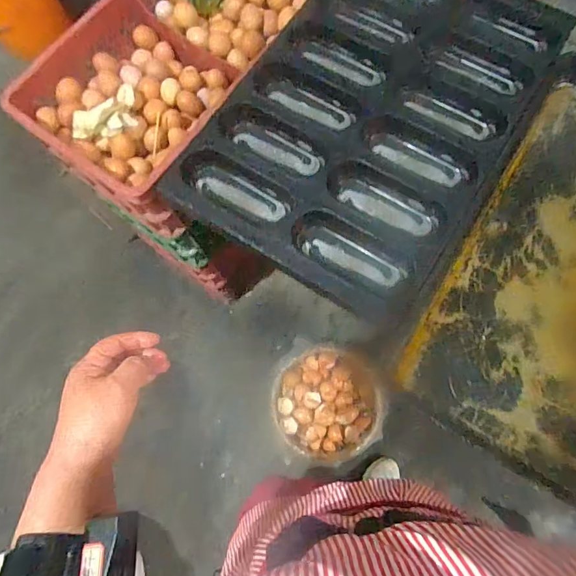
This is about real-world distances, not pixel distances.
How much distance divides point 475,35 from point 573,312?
0.482 meters

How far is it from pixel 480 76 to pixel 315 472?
1.078 metres

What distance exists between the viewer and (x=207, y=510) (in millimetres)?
1231

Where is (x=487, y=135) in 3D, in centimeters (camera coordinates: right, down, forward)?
(30.9, -23.4, 64.3)

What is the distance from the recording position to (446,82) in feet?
2.228

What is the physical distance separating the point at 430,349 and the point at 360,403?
0.529 m

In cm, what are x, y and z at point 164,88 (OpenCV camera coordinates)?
(-23.5, -38.2, 85.6)

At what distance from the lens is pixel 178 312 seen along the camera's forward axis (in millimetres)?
1395

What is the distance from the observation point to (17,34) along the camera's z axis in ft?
5.283

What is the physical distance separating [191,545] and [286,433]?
50.1 centimetres

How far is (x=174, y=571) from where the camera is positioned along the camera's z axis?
1199 millimetres

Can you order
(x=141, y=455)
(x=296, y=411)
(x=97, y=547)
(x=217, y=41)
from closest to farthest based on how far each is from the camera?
(x=97, y=547), (x=217, y=41), (x=296, y=411), (x=141, y=455)

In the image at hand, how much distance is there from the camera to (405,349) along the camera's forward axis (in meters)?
0.578

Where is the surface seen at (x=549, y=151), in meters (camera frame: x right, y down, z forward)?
(0.406, -0.209, 0.636)

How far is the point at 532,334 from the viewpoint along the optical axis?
0.550 m

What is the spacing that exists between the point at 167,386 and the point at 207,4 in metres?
1.028

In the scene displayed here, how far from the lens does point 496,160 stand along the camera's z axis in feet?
2.053

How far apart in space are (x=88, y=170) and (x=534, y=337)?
735 millimetres

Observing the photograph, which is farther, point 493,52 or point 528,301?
point 493,52

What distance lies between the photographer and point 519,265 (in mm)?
586

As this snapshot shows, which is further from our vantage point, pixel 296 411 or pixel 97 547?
pixel 296 411

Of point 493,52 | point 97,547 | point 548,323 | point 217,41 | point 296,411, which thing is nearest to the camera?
point 97,547

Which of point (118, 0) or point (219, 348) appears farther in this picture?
point (219, 348)
